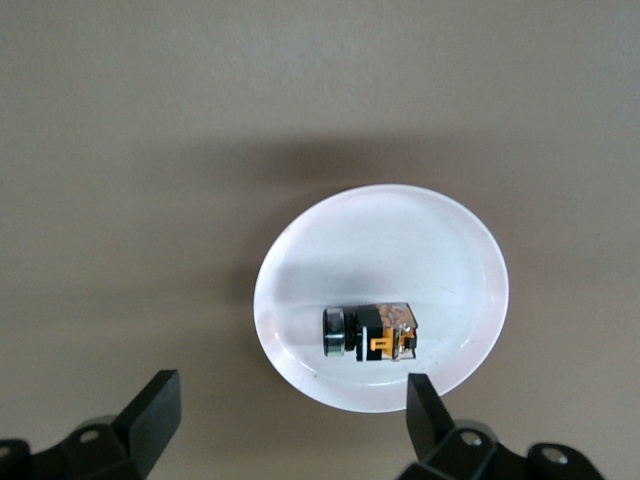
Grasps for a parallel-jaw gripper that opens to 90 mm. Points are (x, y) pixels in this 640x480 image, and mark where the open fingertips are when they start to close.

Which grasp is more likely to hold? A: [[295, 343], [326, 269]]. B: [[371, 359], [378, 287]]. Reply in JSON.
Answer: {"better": "B", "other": "slips"}

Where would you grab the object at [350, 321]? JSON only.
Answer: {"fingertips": [[342, 358], [376, 288]]}

